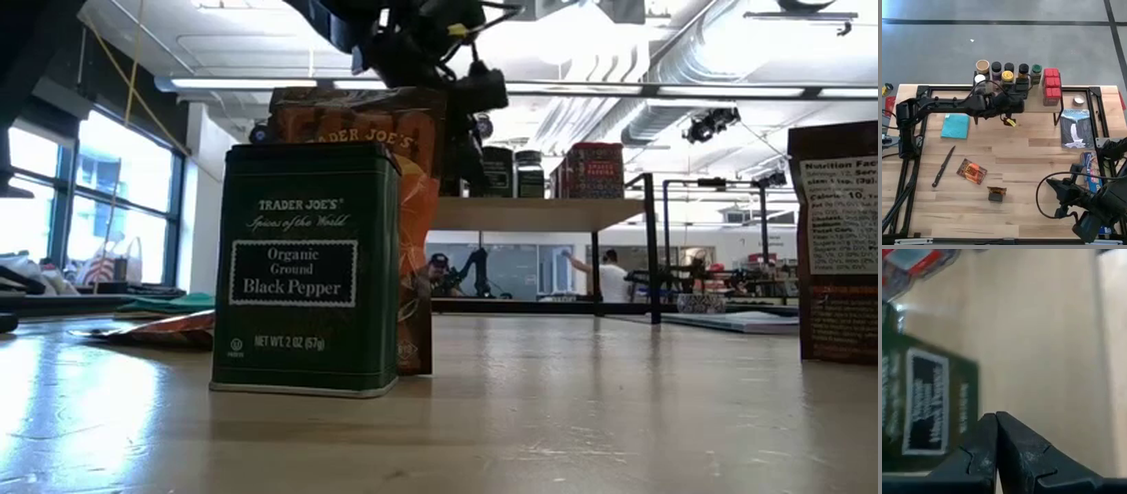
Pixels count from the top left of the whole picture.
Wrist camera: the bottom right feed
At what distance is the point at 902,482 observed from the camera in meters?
0.034

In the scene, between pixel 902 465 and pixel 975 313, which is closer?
pixel 902 465

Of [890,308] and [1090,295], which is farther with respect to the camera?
[890,308]

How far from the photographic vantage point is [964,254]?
7.08 inches

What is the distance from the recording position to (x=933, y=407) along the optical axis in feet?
0.374

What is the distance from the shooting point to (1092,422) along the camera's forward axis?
105mm

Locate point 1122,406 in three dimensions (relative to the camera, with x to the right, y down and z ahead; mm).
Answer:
(99, 30, 240)

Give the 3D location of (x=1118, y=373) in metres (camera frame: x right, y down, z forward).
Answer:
(0.099, 0.002, 0.249)

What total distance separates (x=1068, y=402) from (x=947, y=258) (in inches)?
5.22

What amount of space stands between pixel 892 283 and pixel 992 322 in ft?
0.351

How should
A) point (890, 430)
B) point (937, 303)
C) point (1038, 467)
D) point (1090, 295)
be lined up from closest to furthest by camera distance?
point (1038, 467), point (890, 430), point (1090, 295), point (937, 303)

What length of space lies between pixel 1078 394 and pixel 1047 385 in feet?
0.047

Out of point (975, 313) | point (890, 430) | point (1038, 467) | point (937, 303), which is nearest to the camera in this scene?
point (1038, 467)

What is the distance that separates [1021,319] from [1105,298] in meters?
0.169

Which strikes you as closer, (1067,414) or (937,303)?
(1067,414)

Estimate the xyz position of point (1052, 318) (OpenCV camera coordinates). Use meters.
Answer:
(0.021, -0.024, 0.127)

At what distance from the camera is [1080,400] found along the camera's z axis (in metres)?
0.109

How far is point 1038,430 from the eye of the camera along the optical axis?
116 mm

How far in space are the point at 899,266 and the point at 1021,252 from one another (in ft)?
0.304

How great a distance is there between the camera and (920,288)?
0.665ft

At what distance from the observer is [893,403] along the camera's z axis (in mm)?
100

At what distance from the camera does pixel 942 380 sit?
120 millimetres
